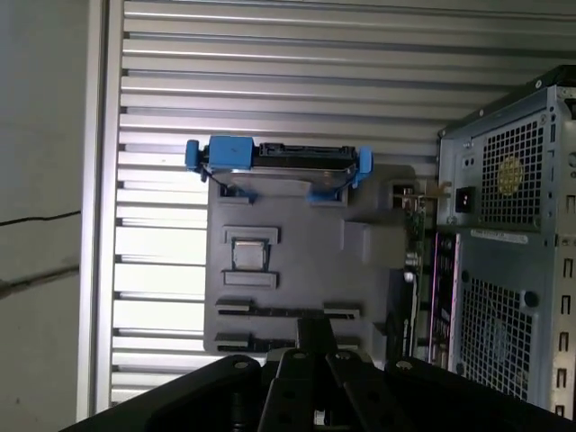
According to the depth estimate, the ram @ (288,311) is 15 in from the camera.
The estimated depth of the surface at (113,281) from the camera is 15 in.
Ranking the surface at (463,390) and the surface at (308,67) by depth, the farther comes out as the surface at (308,67).
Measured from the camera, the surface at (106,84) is 15 in away.
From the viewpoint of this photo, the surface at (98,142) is 15 in away.
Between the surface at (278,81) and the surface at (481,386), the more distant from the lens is the surface at (278,81).
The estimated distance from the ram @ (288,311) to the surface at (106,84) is 12 in.
